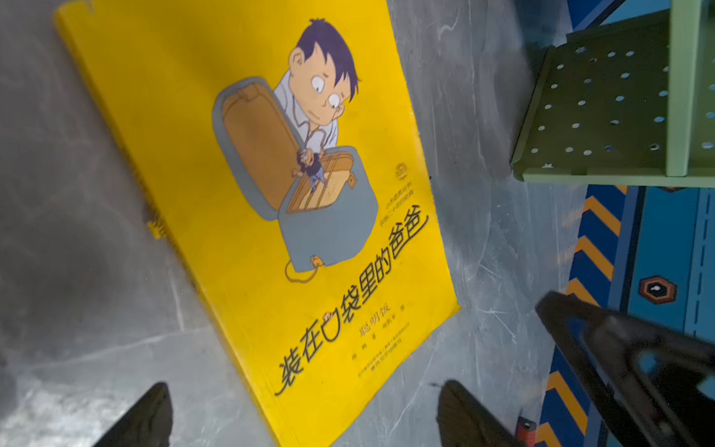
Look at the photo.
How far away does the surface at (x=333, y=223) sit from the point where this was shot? 6.7in
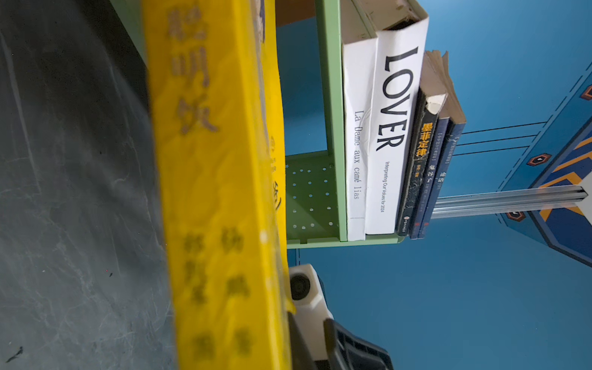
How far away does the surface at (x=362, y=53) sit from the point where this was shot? 8.0in
